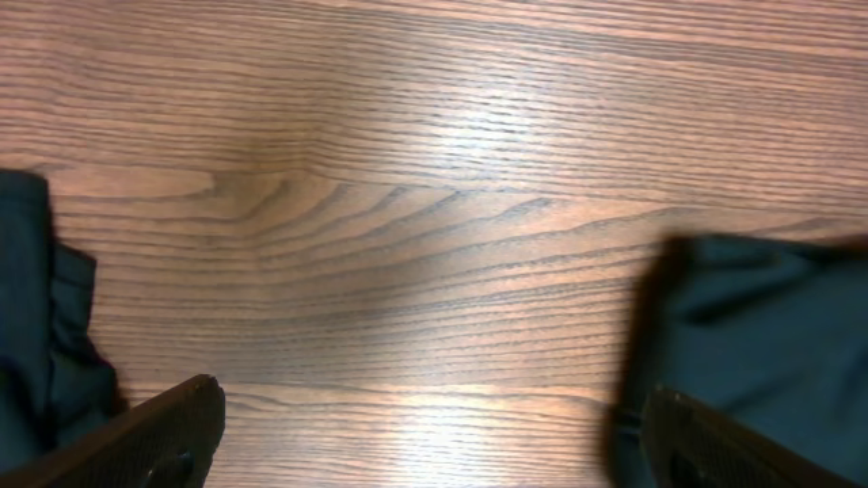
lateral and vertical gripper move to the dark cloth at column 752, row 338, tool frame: right 19.7 centimeters and down 10.0 centimeters
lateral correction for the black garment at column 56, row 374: left
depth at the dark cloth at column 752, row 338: 27.2 centimeters
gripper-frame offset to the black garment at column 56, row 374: left 20.3 centimeters, down 9.3 centimeters and forward 10.8 centimeters
